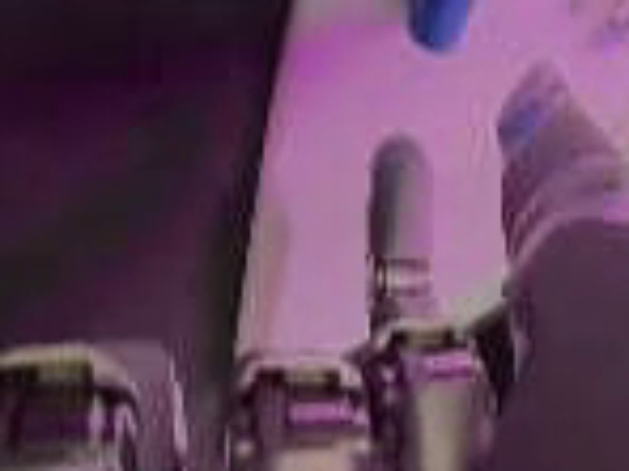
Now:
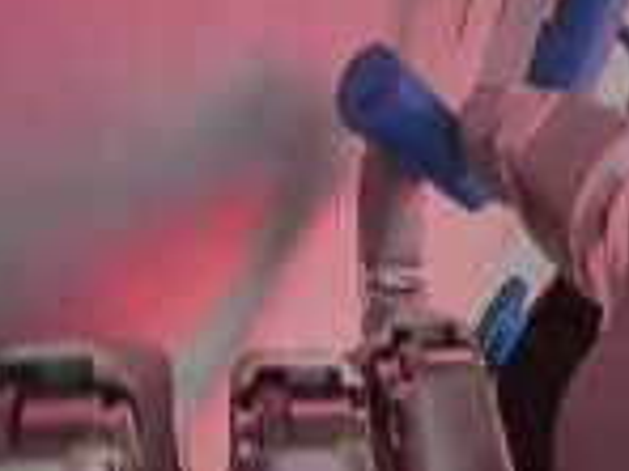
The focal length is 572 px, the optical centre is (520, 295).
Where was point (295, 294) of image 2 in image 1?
[485, 59]
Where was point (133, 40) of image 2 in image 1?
out of view
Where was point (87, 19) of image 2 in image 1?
out of view
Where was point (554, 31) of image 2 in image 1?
out of view
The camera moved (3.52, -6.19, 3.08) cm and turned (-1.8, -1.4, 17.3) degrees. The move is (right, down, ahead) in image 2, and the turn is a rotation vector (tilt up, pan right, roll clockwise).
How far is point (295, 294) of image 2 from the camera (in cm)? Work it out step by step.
Same point in image 1: (485, 59)
Lens distortion: too large to triangulate
Depth ≈ 14.9 cm
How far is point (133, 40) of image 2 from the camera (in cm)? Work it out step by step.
Same point in image 1: out of view, so can't triangulate
Depth ≈ 7.1 cm
